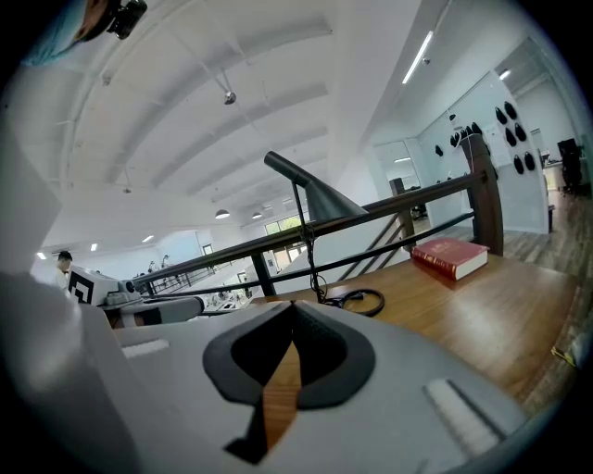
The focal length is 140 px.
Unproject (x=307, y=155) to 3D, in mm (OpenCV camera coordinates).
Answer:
(624, -3243, 5384)

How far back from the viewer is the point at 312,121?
349.6cm

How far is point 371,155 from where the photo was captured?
288.6cm

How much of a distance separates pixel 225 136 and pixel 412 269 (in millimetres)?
4318

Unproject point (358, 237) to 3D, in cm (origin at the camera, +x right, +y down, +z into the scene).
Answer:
(106.1, 7.9, 212.7)

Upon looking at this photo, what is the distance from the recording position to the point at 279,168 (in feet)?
1.28

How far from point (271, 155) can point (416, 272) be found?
67.1 centimetres

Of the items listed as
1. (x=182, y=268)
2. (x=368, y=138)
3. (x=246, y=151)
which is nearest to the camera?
(x=182, y=268)

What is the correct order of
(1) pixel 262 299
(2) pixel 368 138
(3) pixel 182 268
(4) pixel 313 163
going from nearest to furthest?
(1) pixel 262 299
(3) pixel 182 268
(2) pixel 368 138
(4) pixel 313 163

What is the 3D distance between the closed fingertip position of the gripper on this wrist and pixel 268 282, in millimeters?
716

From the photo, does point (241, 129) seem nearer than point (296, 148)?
Yes

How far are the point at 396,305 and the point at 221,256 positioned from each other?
2.751 feet

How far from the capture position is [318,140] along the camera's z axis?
4.49 metres

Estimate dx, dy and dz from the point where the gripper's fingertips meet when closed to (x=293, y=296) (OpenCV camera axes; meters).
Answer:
(0.012, 0.250, 0.517)

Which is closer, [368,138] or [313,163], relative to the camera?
[368,138]

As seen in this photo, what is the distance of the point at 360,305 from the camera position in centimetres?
40.0

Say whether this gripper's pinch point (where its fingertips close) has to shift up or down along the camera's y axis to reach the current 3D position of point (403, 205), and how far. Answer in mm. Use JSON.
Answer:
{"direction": "up", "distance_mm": 186}

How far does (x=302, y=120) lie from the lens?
132.25 inches

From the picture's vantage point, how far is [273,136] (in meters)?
3.73

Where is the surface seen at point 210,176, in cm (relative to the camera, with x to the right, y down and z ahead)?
(-301.6, -208.7, 455.8)

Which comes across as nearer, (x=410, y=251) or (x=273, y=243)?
(x=273, y=243)

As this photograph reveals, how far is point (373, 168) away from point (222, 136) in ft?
12.64

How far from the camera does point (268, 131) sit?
3.45 meters

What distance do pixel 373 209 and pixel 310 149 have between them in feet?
17.89

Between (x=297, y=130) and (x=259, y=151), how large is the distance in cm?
142.4

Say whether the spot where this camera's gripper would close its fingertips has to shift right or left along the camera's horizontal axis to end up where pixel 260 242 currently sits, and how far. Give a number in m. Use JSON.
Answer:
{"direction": "left", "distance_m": 0.159}

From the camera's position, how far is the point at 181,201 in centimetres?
468.7
